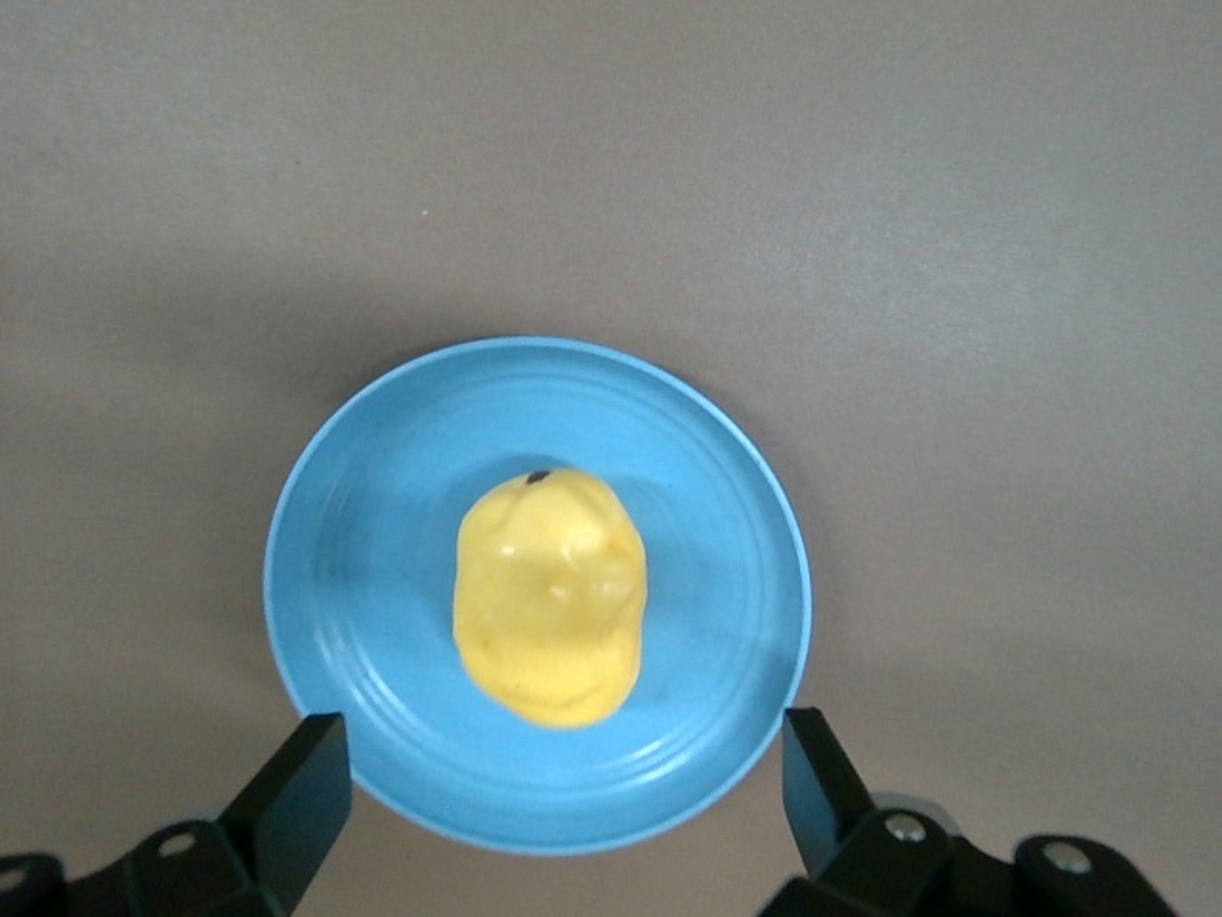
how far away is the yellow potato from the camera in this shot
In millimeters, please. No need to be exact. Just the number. 230
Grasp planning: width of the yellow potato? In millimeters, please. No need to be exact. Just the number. 61
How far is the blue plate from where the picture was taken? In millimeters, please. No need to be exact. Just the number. 278
